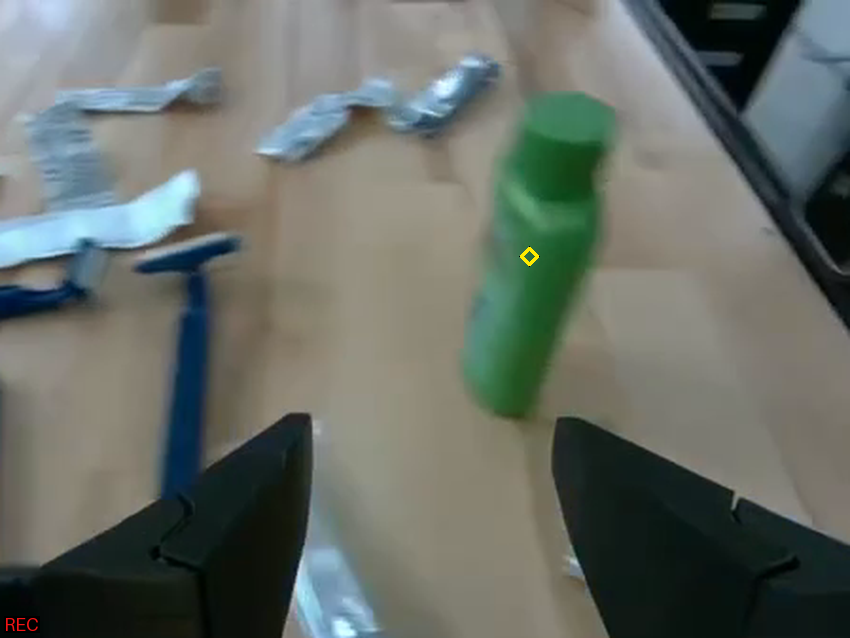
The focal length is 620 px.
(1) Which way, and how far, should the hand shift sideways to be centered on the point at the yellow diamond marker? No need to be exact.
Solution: right: 28 millimetres
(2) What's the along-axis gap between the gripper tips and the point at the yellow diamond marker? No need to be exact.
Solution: 56 millimetres
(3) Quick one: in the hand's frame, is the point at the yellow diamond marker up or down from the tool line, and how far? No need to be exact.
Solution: up: 24 millimetres
